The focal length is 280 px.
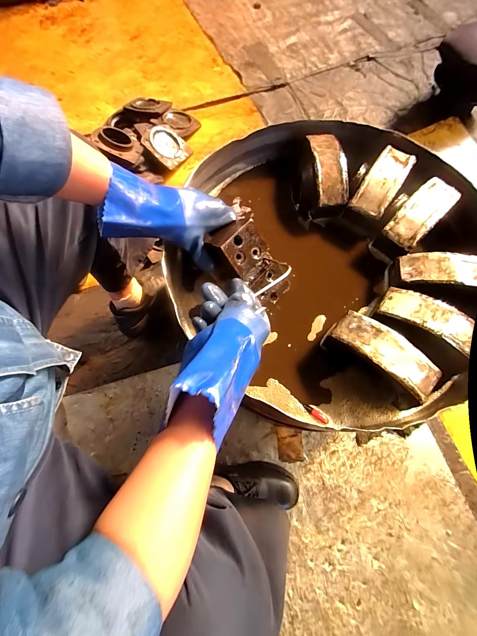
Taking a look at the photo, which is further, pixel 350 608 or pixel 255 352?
pixel 350 608

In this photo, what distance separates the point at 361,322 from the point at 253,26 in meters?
1.51

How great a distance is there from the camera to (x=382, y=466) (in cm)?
67.5

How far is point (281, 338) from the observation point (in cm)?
48.4

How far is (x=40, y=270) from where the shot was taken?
1.397ft

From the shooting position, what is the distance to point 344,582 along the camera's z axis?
61.2 centimetres

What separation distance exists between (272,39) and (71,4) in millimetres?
946

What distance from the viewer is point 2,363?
218 mm

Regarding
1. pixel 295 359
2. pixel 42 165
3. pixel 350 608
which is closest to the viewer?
pixel 42 165

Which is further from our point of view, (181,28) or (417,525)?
(181,28)

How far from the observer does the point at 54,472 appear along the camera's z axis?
13.20 inches

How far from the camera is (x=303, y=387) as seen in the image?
18.06 inches

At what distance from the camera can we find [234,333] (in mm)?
295

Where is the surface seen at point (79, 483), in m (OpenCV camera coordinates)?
(-0.182, 0.190, 0.325)

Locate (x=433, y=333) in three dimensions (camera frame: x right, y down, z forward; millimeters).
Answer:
(285, 22, 415)

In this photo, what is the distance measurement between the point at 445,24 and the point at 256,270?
69.04 inches

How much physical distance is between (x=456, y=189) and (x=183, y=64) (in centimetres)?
118.8

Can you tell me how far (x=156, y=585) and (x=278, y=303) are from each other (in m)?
0.39

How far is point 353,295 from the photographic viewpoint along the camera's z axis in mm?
509

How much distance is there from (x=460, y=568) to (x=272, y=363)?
656 mm

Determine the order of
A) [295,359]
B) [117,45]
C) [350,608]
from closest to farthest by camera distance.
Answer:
[295,359], [350,608], [117,45]

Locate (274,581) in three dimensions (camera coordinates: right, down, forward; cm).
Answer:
(4.0, 29.7, 32.0)

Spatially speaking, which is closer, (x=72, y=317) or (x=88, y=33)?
(x=72, y=317)
